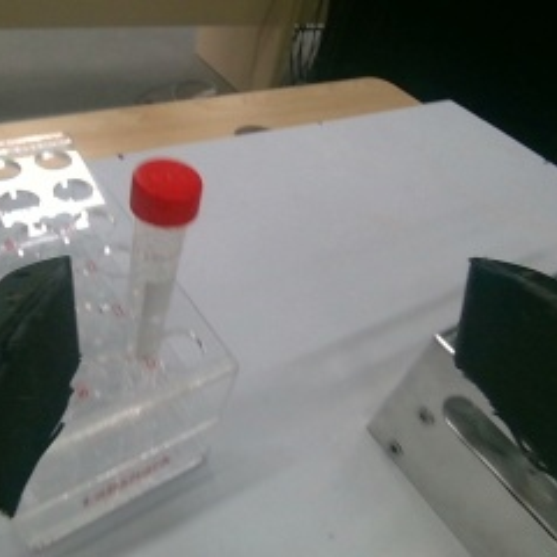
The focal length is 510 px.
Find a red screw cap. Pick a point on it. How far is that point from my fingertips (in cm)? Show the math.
Where the fingertips would meet: at (260, 287), depth ~ 11.2 cm
Red screw cap: at (165, 189), depth ~ 14.3 cm
Forward = object depth - fingertip depth = 14.3 - 11.2 = 3.1 cm
Right of the fingertips ~ -2.4 cm
Down from the fingertips ~ -2.7 cm
Distance = sqrt(forward**2 + right**2 + down**2) = sqrt(3.1**2 + (-2.4)**2 + (-2.7)**2) = 4.8 cm
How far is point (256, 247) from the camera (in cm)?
32.8
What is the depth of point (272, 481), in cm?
21.9
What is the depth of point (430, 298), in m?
0.321
